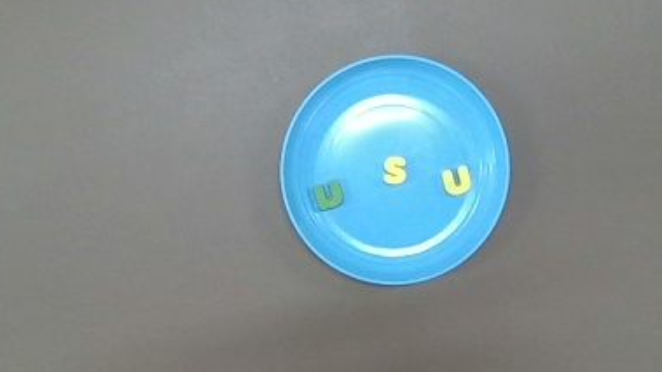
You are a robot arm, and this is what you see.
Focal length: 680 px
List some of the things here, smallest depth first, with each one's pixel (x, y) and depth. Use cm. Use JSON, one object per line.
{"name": "yellow letter", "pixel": [463, 184], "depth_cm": 60.0}
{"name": "yellow letter", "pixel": [395, 166], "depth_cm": 60.1}
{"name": "blue plate", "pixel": [395, 170], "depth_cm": 60.2}

